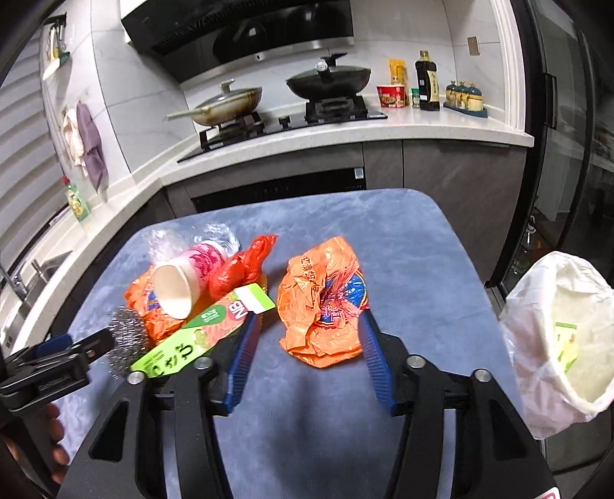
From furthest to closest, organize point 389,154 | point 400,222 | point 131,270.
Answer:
point 389,154, point 131,270, point 400,222

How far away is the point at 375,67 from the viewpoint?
32.65 inches

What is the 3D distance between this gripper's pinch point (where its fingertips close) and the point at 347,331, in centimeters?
8.1

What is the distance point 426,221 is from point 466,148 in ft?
1.578

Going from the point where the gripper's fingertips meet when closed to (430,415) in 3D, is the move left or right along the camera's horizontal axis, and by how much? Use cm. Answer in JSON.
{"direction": "right", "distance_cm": 3.4}

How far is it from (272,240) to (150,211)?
647mm

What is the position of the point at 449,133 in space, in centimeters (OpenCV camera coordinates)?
(40.6, -36.0, 52.8)

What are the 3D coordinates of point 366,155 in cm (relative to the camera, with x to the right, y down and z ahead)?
(16.6, -29.4, 62.6)

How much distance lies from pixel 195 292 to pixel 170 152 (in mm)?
998

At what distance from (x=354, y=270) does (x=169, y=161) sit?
101.4 cm

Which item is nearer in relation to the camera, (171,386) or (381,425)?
(171,386)

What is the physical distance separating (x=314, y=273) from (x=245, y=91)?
2.715 feet

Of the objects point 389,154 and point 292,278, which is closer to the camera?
point 292,278

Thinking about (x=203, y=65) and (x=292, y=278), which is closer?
(x=292, y=278)

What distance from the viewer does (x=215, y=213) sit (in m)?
0.465

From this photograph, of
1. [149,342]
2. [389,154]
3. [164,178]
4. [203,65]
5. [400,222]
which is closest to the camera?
[149,342]

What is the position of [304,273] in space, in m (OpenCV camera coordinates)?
(-0.005, 0.016, 0.252)

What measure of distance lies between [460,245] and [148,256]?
536mm

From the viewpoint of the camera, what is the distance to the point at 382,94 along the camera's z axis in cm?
79.7

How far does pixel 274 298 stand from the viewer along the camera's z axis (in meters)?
0.266

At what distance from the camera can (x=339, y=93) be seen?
695mm

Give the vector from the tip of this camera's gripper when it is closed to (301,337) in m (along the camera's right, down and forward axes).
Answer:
(-0.007, 0.028, 0.057)

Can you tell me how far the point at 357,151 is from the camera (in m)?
0.621

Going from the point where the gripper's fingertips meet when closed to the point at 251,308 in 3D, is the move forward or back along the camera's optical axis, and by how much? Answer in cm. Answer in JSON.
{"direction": "forward", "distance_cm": 8.3}

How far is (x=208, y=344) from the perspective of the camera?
0.191 metres

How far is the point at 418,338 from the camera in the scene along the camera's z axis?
0.645 feet

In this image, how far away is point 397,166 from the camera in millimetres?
635
